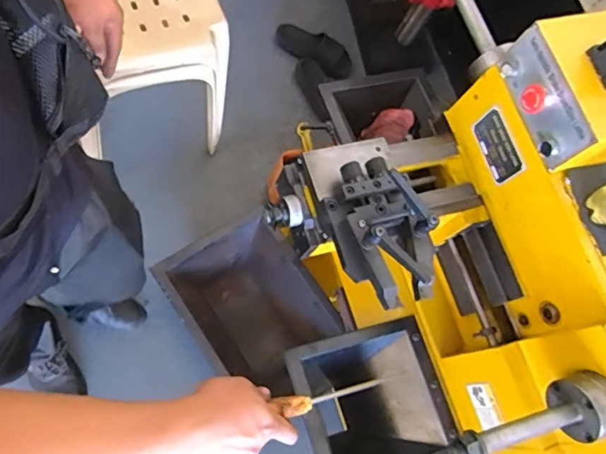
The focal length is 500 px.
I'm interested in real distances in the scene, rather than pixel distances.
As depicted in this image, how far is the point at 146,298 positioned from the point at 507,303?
0.85 metres

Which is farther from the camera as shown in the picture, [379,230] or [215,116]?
[215,116]

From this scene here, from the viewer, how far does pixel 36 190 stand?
0.40m

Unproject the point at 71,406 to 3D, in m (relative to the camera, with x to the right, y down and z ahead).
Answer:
(-0.176, 0.137, 0.354)

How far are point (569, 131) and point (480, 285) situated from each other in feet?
1.00

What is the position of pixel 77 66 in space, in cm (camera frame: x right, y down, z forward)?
(-20.9, -14.8, 44.5)

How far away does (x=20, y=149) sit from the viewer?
1.172 ft

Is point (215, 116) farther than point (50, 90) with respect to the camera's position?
Yes

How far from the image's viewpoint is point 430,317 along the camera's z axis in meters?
1.05

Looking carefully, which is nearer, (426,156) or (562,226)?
(562,226)

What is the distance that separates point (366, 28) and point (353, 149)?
104.0 cm

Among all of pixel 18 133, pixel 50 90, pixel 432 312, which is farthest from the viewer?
pixel 432 312

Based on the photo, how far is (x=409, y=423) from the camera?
3.399 ft

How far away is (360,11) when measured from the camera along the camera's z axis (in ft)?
5.62

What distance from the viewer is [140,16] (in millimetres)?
1083

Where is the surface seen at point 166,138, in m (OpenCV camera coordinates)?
(-0.397, -0.255, 1.411)

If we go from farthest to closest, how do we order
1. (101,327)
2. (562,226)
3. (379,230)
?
(101,327), (562,226), (379,230)

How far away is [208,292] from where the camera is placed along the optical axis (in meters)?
1.31

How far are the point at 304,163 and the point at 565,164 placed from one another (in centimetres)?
37.8

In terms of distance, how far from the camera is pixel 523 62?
786 mm

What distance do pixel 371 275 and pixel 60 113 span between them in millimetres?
474

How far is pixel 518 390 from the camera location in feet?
2.81

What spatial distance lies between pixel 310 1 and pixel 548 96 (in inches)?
44.84
